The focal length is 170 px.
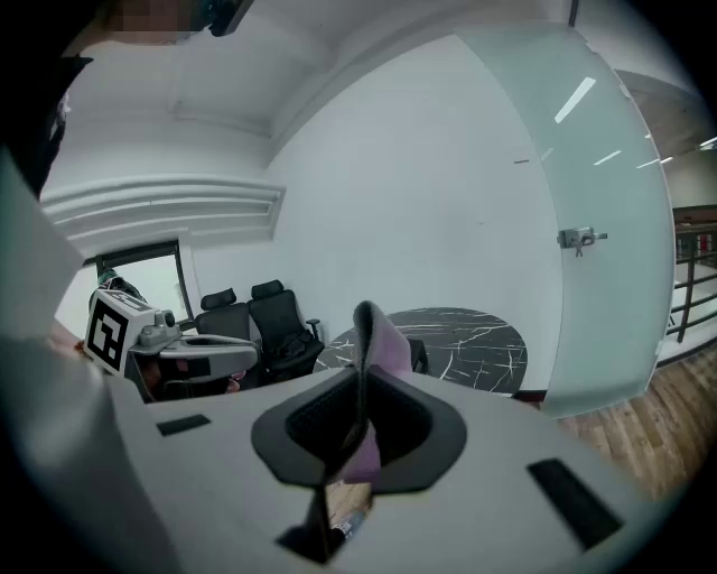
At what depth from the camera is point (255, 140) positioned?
1.597 m

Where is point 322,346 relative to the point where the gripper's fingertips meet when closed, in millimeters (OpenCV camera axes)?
(-375, 525, 1388)

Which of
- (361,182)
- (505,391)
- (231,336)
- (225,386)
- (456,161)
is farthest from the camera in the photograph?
(231,336)

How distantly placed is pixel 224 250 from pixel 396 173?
1.752m

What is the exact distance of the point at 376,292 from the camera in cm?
120.5

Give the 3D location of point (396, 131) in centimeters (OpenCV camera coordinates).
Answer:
(21.1, -98.8, 86.4)

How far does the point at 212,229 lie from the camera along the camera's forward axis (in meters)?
1.294

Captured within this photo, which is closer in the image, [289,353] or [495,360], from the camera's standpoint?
[495,360]

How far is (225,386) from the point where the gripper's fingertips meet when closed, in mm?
193

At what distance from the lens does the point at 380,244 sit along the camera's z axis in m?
1.118

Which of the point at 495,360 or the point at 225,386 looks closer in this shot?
the point at 225,386

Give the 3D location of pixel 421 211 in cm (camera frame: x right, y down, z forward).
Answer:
(34.2, -42.9, 91.6)

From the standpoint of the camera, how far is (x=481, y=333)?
1.812ft

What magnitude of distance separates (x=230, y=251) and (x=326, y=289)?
114.0cm

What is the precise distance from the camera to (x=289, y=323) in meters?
1.682

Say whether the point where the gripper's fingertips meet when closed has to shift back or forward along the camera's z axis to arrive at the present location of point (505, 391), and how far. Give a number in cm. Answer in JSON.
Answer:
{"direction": "forward", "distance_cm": 17.5}

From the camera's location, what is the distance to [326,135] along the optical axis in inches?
45.52

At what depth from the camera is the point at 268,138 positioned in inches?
68.10

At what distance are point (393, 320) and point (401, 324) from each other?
8.4 cm

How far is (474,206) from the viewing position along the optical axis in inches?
29.36

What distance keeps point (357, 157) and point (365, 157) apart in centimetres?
7.2

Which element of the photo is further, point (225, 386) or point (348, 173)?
point (348, 173)

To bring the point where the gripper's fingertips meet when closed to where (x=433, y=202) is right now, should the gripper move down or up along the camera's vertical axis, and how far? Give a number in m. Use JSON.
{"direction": "up", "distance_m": 0.519}

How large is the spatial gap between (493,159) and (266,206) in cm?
214.7

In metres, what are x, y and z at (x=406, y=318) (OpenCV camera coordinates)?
(0.236, 0.189, 0.906)

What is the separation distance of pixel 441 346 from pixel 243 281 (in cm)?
193.2

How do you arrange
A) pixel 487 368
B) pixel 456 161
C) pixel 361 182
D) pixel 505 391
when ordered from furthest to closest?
1. pixel 361 182
2. pixel 456 161
3. pixel 487 368
4. pixel 505 391
